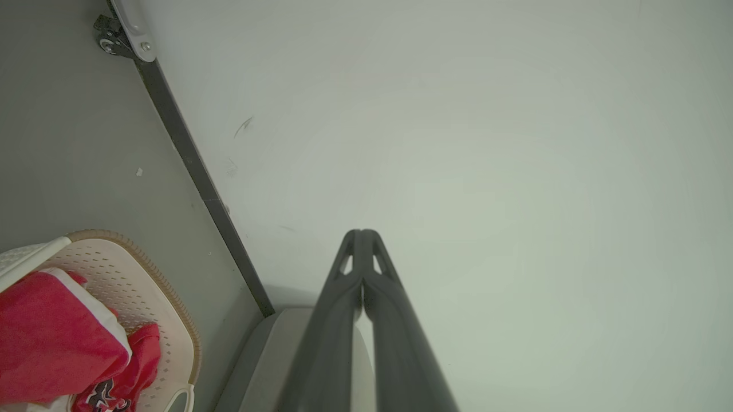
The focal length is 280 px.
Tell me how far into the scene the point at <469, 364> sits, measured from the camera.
It's 904 millimeters away.
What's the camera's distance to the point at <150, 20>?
472 millimeters, roughly.
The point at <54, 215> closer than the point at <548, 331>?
Yes.
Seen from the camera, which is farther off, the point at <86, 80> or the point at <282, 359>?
The point at <282, 359> is further away.
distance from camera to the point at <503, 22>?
Looks like 428 millimeters.
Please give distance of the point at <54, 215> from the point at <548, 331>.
About 1085 millimeters, straight-line.
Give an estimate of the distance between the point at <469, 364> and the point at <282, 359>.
Close to 611 millimeters.
